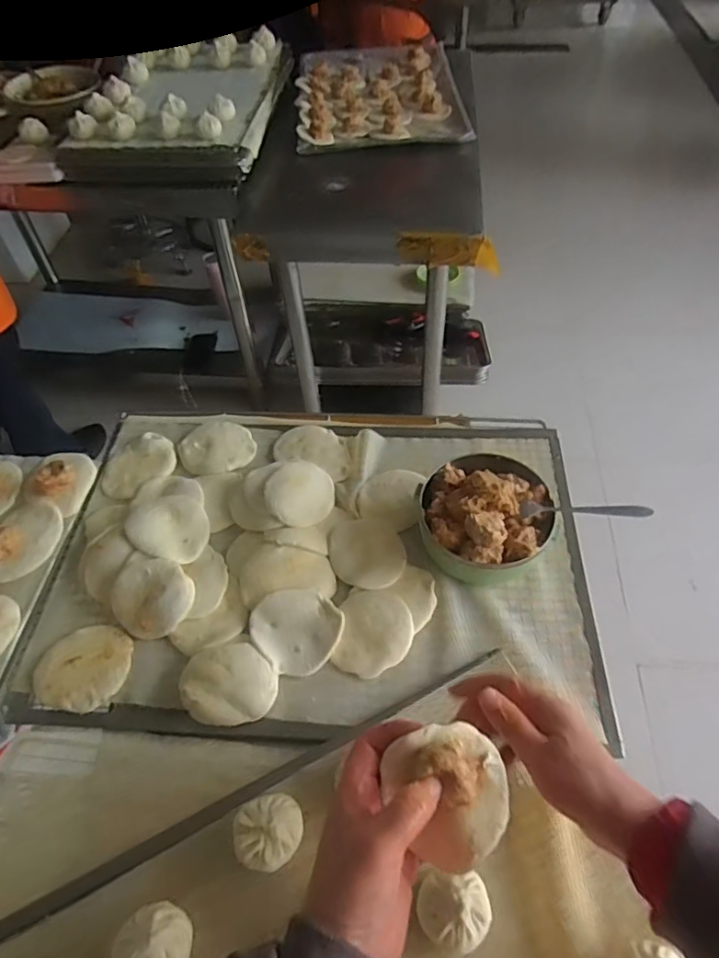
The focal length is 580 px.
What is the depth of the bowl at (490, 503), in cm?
64.4
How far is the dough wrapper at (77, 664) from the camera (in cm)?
59.8
